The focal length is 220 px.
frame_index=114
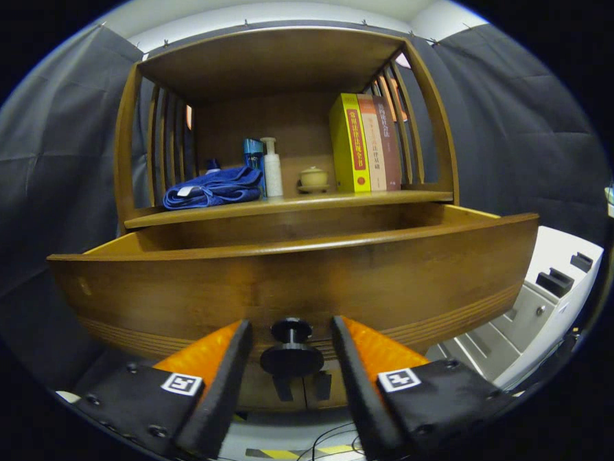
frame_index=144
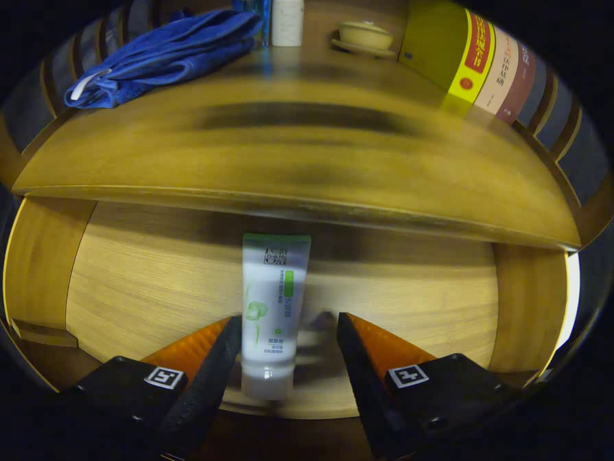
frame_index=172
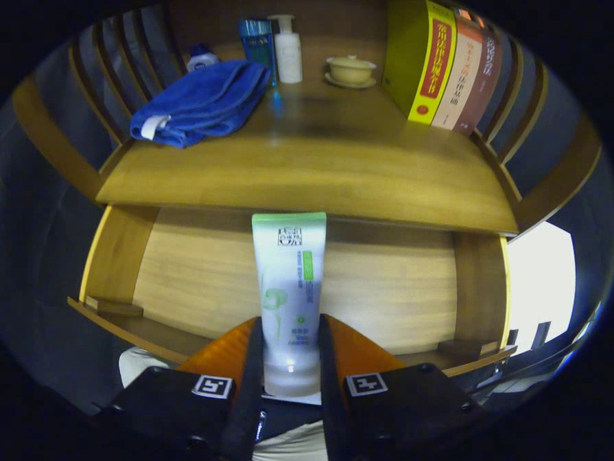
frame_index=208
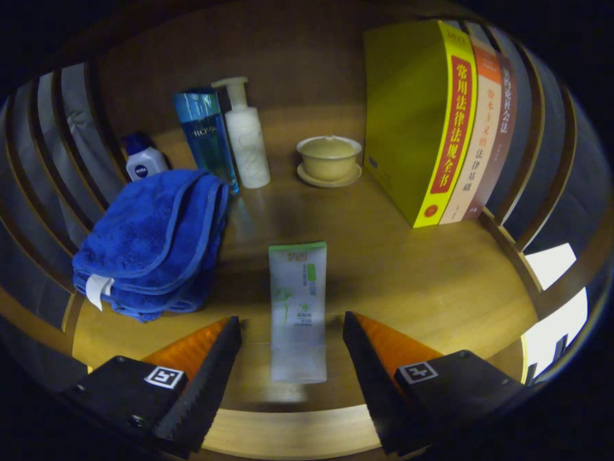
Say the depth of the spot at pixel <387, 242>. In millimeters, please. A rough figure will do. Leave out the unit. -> 233
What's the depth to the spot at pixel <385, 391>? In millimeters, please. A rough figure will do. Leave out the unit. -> 63
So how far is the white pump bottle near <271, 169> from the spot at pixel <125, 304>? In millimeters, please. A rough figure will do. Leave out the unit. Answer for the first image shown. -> 523
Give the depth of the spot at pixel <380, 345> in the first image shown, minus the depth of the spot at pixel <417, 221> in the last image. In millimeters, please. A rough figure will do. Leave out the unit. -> -136
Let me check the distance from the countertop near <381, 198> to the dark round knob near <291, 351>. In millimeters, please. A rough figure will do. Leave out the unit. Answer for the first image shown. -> 264
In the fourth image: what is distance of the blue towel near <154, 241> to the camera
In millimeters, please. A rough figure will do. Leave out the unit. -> 163
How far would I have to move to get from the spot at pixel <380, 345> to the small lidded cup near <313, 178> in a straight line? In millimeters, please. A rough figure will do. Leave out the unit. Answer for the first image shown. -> 511
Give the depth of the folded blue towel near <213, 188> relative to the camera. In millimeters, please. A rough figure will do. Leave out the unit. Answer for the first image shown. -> 381
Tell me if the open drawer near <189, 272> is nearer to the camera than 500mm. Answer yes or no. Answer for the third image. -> Yes
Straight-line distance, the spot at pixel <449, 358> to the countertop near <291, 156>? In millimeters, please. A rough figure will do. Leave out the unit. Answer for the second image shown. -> 113
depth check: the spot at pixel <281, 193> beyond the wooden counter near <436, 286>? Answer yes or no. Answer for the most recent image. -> Yes
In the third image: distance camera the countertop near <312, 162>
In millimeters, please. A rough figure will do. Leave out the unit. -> 220
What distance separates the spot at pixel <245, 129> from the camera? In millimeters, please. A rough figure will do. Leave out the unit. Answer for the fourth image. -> 250
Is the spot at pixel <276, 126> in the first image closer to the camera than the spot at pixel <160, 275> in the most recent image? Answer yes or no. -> No
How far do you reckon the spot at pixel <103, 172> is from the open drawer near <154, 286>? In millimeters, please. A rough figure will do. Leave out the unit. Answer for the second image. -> 125
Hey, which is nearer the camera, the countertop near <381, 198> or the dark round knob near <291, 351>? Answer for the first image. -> dark round knob
